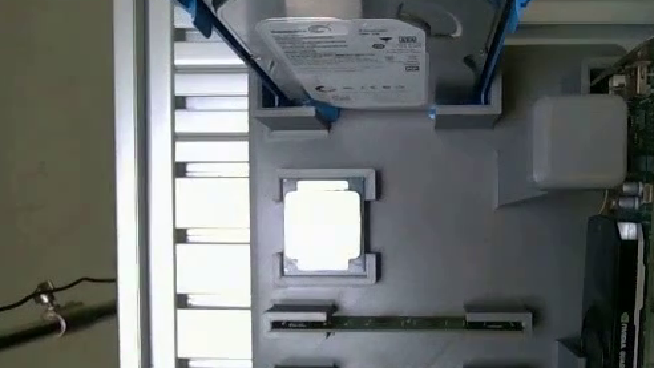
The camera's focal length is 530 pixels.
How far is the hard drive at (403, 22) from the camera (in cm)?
18.9
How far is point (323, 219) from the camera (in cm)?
29.0
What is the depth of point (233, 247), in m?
0.313
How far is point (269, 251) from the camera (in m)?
0.307
